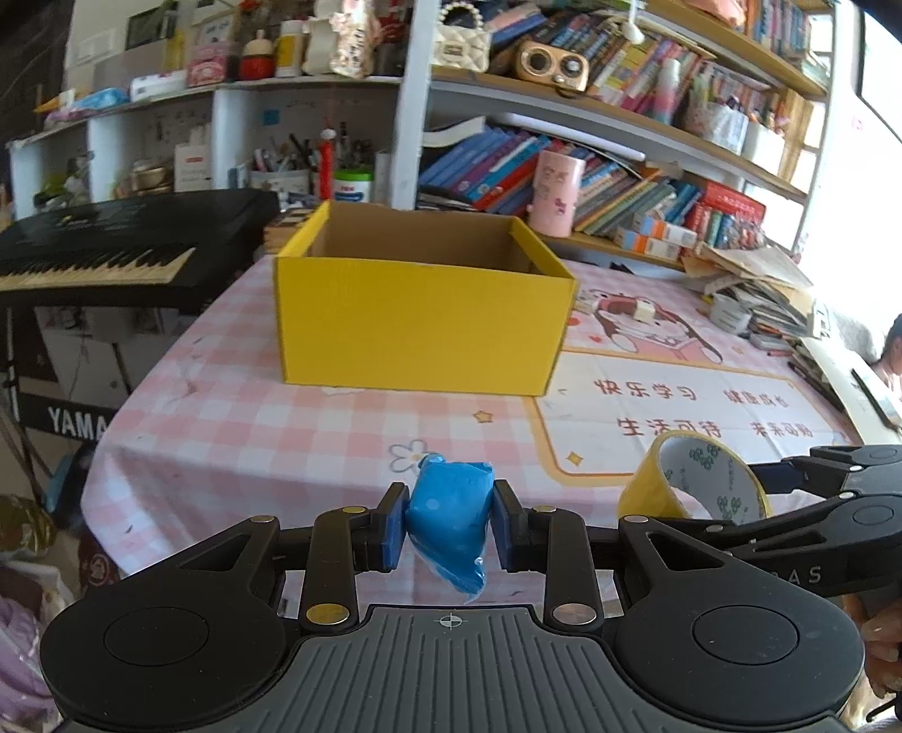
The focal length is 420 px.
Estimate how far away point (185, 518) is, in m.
0.298
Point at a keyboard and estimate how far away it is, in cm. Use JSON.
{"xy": [113, 248], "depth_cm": 53.9}
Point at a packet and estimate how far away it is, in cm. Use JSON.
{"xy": [447, 521], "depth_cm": 12.1}
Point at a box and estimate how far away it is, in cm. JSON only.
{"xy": [420, 324], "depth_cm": 32.5}
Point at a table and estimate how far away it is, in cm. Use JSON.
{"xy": [225, 417], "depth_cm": 30.2}
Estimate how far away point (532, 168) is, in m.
0.751
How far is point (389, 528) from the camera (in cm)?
10.2
